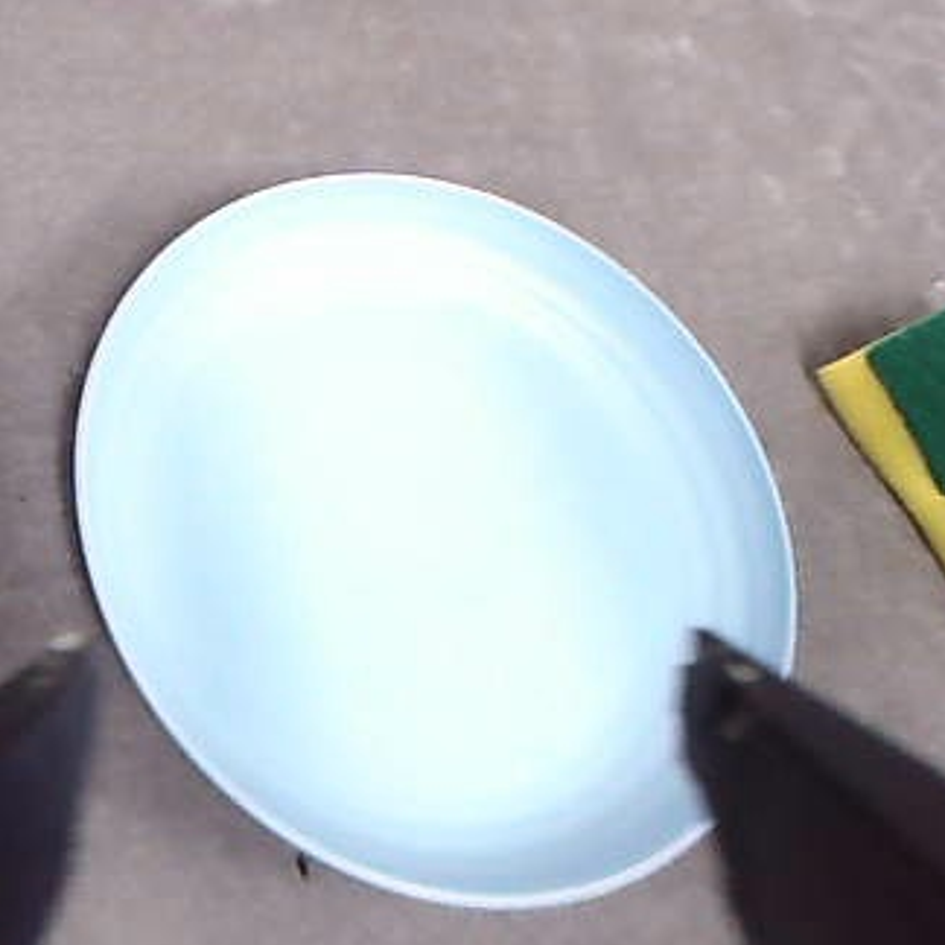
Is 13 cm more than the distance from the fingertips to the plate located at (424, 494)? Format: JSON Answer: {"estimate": false}
